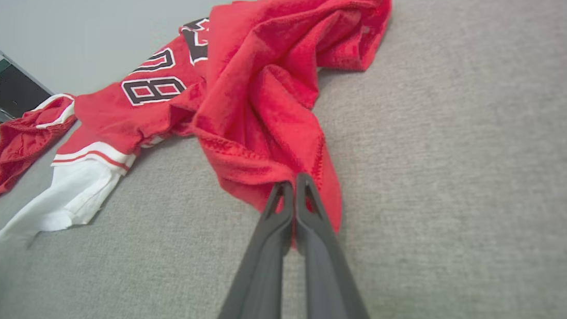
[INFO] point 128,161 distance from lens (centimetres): 22
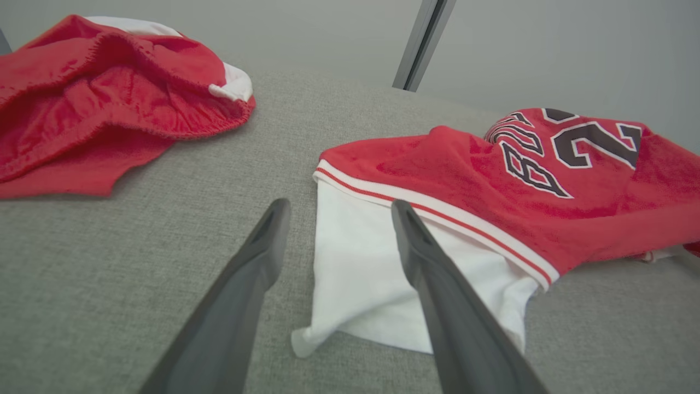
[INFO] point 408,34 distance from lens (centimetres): 58
